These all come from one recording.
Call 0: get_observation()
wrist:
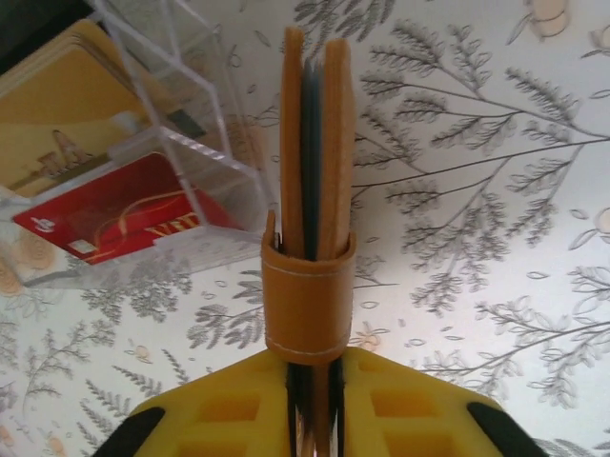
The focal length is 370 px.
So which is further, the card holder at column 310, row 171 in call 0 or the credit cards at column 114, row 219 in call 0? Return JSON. {"value": "credit cards"}
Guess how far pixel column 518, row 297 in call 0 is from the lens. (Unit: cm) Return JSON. {"value_cm": 13.1}
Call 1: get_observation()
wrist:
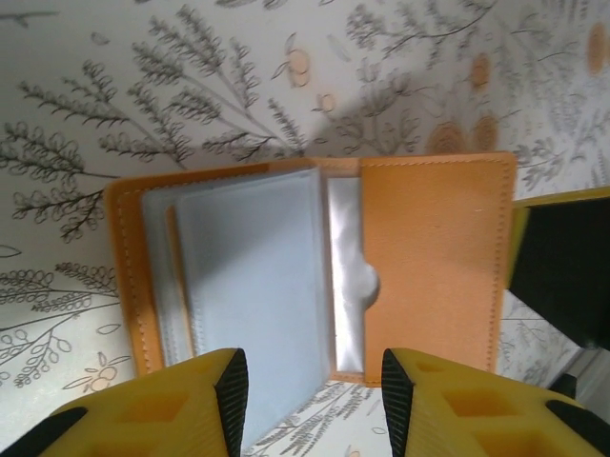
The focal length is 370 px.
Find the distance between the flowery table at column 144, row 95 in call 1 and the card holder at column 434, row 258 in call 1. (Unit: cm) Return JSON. {"value_cm": 11.8}
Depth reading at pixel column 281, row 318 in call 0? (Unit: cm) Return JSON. {"value_cm": 7.2}
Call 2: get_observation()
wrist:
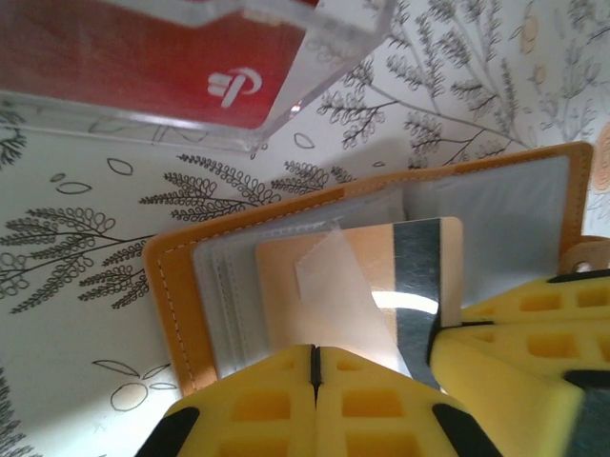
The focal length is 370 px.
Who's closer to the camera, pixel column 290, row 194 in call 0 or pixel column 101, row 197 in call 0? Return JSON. {"value": "pixel column 290, row 194 in call 0"}
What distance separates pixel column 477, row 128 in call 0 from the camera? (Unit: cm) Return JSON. {"value_cm": 12.5}
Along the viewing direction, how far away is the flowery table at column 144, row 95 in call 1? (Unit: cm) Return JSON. {"value_cm": 11.4}
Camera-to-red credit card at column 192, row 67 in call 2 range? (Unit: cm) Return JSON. {"value_cm": 6.9}
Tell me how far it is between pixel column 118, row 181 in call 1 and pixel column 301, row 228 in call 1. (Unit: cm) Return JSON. {"value_cm": 6.4}
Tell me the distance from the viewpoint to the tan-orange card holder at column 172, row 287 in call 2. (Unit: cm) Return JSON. {"value_cm": 9.0}
